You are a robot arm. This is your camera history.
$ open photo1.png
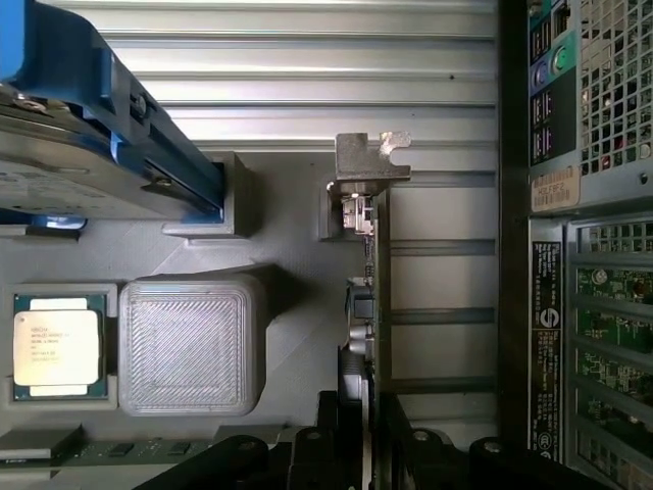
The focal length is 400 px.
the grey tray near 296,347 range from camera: 220 mm.
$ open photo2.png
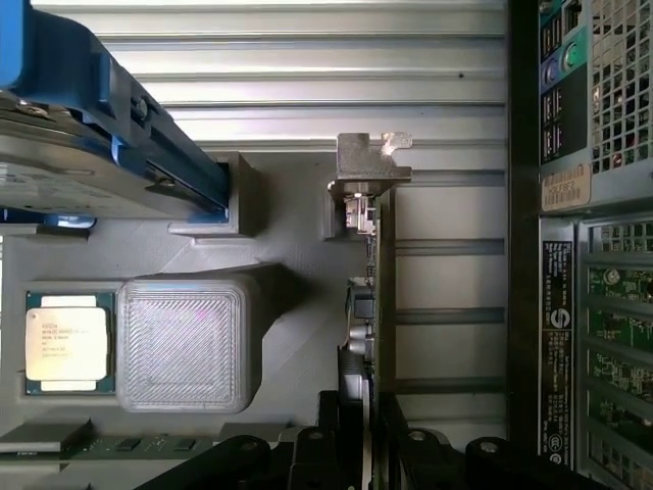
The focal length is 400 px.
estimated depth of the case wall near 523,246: 210 mm.
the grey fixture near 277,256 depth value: 222 mm.
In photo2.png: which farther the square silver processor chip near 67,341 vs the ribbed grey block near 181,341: The square silver processor chip.
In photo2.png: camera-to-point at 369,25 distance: 230 mm.
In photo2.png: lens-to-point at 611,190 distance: 156 mm.
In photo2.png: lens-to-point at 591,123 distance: 168 mm.
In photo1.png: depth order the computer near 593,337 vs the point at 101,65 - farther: The computer near 593,337.
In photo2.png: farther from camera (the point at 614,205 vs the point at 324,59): The point at 324,59.
